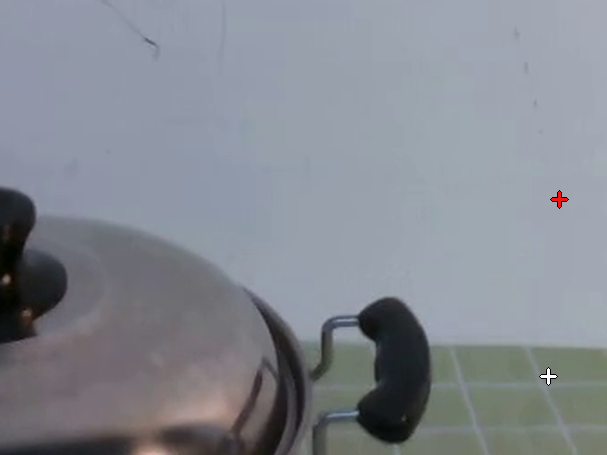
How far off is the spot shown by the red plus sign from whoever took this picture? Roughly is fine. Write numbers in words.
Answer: Sixty-two centimetres
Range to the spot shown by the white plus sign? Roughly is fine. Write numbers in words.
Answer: Sixty-four centimetres
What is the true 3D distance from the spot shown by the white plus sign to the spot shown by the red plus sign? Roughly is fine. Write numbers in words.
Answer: Ten centimetres
